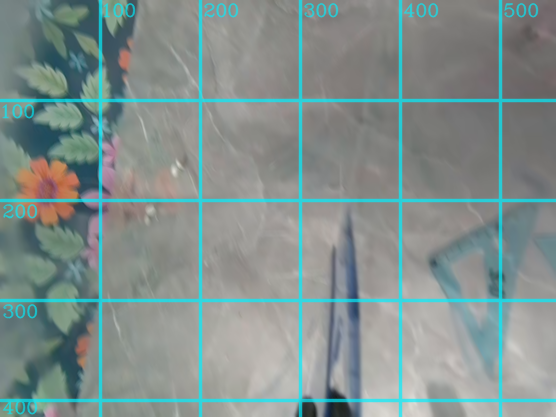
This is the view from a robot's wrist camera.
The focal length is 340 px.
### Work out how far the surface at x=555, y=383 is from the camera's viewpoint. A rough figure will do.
roughly 7 inches

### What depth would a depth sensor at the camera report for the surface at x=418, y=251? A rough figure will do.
roughly 9 inches

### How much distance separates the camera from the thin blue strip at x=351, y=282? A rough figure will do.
roughly 11 inches

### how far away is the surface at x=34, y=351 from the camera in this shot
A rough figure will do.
roughly 25 inches

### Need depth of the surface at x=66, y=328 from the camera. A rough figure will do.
roughly 26 inches

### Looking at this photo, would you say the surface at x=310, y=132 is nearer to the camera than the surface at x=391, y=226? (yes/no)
no

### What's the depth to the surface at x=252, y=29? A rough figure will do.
roughly 16 inches

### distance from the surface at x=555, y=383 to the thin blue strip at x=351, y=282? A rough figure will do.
roughly 6 inches

